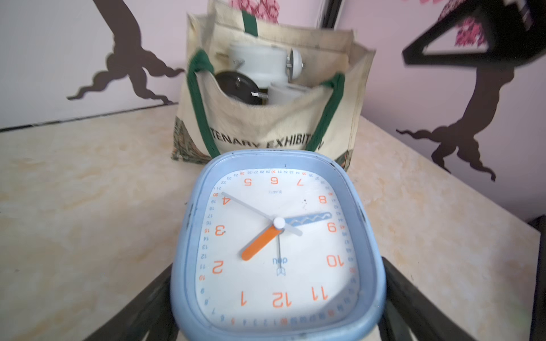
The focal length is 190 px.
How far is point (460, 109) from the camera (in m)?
0.50
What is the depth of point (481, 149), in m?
0.49
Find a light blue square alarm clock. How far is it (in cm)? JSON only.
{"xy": [279, 271], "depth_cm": 8.9}
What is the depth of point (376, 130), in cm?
60.2
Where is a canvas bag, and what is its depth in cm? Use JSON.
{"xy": [219, 124], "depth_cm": 22.2}
